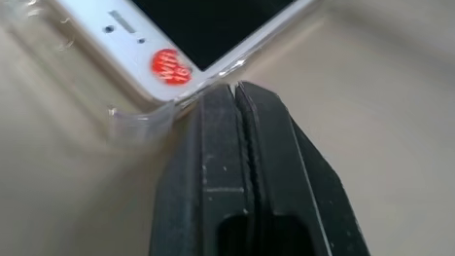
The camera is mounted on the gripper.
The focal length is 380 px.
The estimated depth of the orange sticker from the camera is 109 mm.
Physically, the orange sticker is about 13 mm in length.
